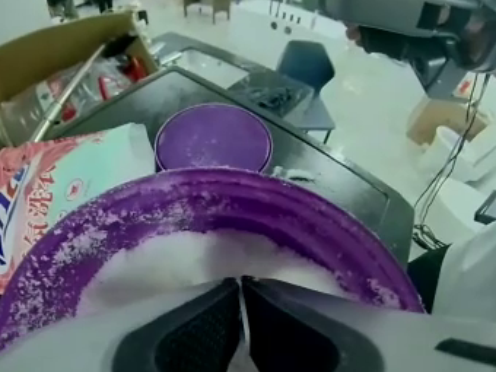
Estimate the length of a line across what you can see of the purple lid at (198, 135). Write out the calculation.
True size ~ 17.2 cm
Opposite edges: (156, 135), (270, 137)
Size in pixels = sqrt((270 - 156)**2 + (137 - 135)**2) = 114 px
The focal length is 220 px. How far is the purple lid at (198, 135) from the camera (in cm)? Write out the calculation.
Depth = focal length * true size / size in pixels = 220 * 17.2 / 114 = 33.2 cm
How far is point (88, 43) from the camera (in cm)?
64.7
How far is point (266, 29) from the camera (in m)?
2.504
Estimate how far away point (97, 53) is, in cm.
66.1
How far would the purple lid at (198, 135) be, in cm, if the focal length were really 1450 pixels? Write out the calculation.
Depth = focal length * true size / size in pixels = 1450 * 17.2 / 114 = 218.8 cm
